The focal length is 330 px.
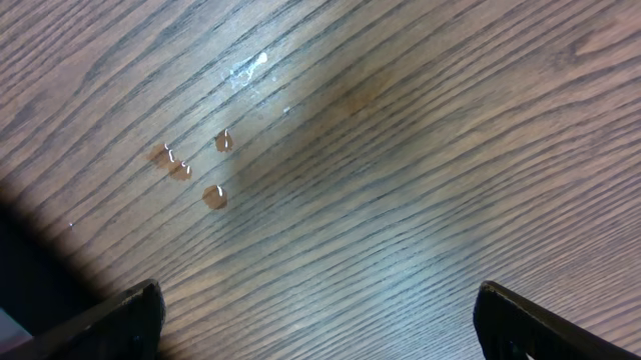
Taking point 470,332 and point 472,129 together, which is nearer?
point 472,129

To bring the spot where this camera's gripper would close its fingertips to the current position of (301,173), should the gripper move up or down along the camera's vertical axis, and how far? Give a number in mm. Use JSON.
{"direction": "up", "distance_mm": 38}

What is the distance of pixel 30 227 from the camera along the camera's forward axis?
179 millimetres

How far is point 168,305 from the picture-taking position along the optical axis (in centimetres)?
19.7

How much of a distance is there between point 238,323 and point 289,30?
17.2 cm

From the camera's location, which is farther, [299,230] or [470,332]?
[470,332]

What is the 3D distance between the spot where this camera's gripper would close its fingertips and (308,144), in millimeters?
90

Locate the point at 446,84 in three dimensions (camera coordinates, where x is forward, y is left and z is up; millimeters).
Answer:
(161, -64, 47)

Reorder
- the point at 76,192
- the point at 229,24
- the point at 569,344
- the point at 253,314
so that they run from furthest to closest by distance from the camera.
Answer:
1. the point at 253,314
2. the point at 76,192
3. the point at 229,24
4. the point at 569,344

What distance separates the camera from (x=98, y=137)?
165 mm

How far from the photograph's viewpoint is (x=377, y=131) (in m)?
0.167

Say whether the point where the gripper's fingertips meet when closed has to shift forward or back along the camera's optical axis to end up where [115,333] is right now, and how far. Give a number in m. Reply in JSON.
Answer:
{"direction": "back", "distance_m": 0.021}

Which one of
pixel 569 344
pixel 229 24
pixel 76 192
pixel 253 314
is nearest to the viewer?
pixel 569 344

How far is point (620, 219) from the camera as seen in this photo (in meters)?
0.186

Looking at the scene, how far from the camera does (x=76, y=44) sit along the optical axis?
0.151 m

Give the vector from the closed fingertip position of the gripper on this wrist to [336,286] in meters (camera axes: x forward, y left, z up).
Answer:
(0.100, -0.011, -0.030)

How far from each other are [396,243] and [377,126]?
0.226 feet

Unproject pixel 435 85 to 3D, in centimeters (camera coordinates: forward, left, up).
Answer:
(16.1, -5.8, 4.6)

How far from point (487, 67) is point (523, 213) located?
0.085 meters

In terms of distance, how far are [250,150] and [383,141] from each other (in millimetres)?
69

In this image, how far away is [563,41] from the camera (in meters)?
0.156

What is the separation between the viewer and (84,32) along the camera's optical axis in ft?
0.492

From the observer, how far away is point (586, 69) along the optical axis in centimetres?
16.0

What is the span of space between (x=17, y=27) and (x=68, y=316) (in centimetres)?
14.5

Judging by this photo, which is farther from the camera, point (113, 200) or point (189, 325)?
point (189, 325)

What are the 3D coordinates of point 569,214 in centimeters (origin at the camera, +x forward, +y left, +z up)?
(18.4, -14.4, -2.1)
